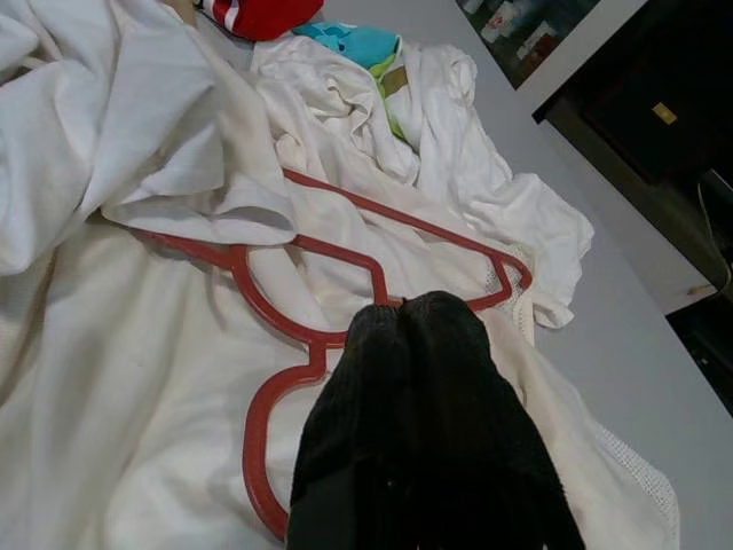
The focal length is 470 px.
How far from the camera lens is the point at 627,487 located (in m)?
0.27

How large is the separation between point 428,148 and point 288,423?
24.4cm

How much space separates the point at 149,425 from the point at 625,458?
0.30 metres

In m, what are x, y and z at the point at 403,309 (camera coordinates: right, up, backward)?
(0.008, -0.009, -0.100)

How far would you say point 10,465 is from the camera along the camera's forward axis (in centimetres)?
13.7

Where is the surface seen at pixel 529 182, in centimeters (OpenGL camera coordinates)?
(14.9, 8.0, -42.4)

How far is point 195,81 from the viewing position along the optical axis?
188 mm

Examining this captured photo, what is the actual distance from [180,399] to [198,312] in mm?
41

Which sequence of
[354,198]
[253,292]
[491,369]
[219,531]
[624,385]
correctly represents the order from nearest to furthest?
[491,369] < [219,531] < [253,292] < [354,198] < [624,385]

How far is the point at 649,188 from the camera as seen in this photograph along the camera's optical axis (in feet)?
3.63

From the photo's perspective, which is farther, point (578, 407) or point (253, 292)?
point (578, 407)

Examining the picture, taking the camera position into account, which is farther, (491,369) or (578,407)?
(578,407)

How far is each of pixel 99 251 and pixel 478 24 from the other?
119.1 centimetres

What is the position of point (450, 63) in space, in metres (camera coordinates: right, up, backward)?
(0.076, 0.189, -0.422)

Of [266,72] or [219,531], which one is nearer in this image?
[219,531]

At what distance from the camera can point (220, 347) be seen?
0.633ft

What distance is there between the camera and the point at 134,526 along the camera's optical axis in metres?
0.14

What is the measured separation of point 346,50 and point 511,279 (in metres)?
0.24

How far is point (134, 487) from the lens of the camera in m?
0.14

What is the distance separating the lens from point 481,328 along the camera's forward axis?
94 millimetres

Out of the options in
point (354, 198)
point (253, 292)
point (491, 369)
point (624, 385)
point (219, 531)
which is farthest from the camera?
point (624, 385)

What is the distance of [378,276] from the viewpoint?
26.0cm

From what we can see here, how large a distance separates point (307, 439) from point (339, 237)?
0.654 feet
